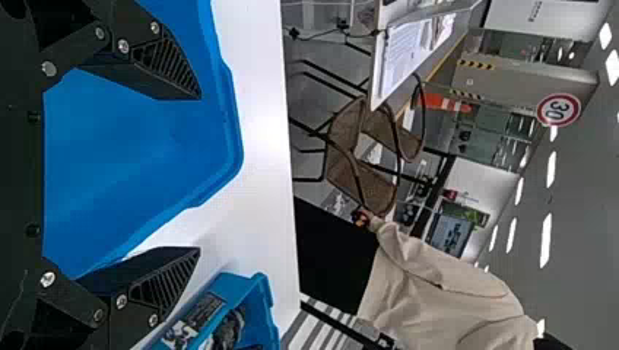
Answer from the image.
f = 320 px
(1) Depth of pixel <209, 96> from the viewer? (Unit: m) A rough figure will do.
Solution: 0.3 m.
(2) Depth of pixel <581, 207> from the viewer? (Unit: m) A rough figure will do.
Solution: 4.7 m.
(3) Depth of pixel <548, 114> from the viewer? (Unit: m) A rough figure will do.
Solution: 4.1 m.
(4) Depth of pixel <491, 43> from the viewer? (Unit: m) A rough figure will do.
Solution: 8.3 m.
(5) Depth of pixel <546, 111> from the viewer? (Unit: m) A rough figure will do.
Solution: 4.1 m.
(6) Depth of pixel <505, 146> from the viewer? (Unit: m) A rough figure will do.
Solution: 8.2 m.
